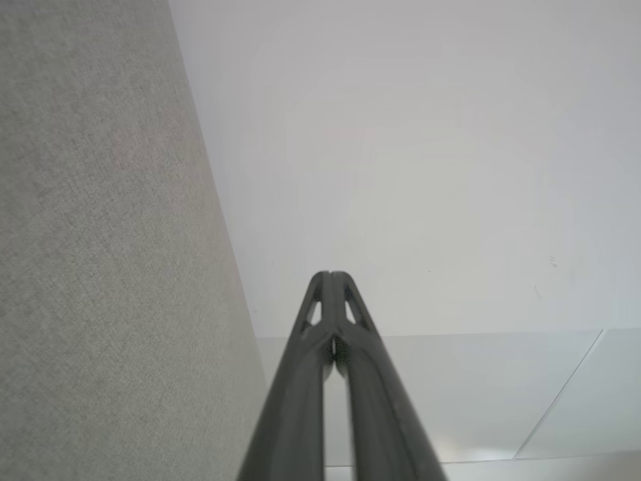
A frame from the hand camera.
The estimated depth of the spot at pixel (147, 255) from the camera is 22.6 centimetres.
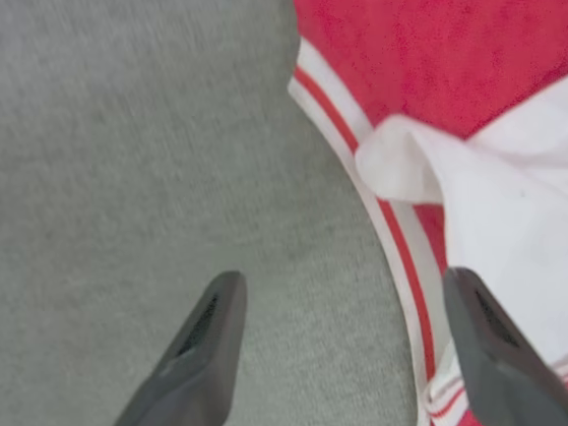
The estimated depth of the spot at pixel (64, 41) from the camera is 18.2 centimetres.
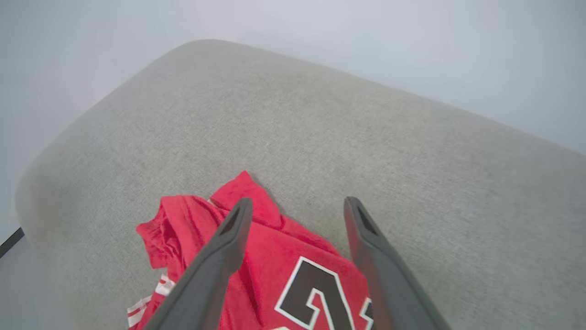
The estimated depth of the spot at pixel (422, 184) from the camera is 23.5 centimetres.
